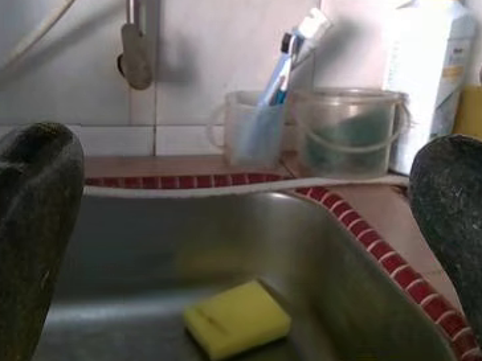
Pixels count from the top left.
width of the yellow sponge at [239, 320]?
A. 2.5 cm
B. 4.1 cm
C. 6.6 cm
C
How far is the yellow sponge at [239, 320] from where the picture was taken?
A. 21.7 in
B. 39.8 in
A
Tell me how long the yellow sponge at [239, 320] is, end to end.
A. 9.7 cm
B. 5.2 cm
A
